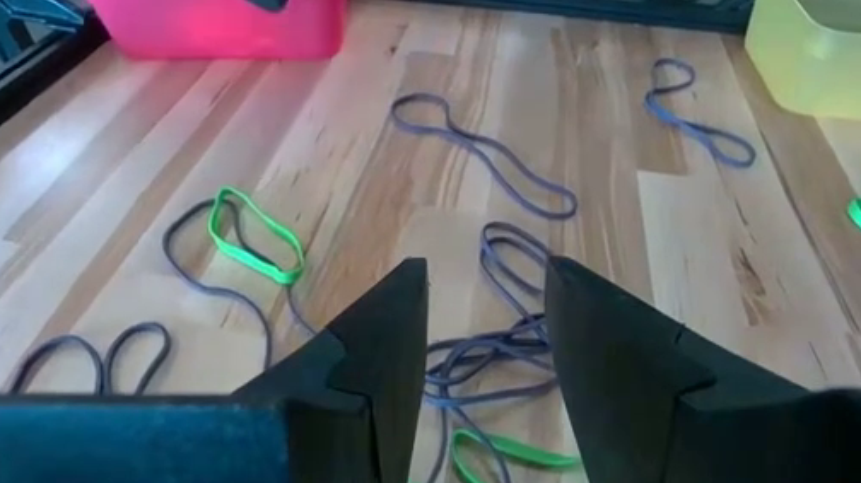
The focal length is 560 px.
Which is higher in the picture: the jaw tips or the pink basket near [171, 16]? The pink basket near [171, 16].
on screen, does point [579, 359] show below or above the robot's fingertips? Below.
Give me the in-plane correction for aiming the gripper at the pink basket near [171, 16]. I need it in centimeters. 20.3 cm left, 3.8 cm up.
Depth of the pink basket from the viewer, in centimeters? 38.9 cm.
